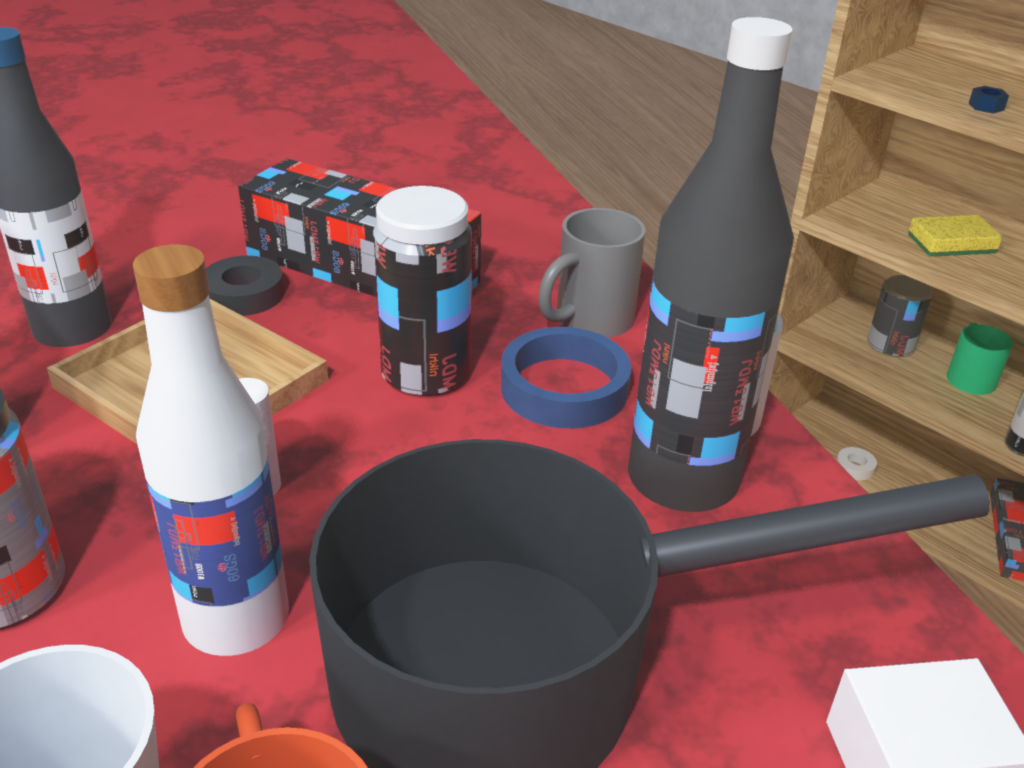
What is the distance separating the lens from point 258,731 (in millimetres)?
431

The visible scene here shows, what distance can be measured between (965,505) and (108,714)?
0.41 metres

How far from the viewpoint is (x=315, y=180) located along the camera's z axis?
0.89m

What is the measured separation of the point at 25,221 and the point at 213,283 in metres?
0.15

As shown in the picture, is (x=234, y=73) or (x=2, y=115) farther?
(x=234, y=73)

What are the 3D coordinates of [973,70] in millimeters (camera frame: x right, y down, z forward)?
(643, -437, 1434)

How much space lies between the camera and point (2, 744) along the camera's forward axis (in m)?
0.43

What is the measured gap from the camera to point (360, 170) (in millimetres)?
1066

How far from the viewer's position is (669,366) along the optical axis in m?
0.61

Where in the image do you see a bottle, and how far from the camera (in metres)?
[206,466], 0.486 metres

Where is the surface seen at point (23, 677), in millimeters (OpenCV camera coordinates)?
(-202, 121, 425)

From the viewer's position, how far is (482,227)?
0.97m

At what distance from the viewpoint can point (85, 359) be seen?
2.498 ft

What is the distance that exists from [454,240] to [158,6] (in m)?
1.02

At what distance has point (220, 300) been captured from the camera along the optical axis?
83.2cm

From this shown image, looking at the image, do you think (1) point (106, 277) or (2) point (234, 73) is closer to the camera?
(1) point (106, 277)

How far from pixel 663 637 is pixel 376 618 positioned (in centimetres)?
16.4

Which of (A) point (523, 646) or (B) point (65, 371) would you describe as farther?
(B) point (65, 371)
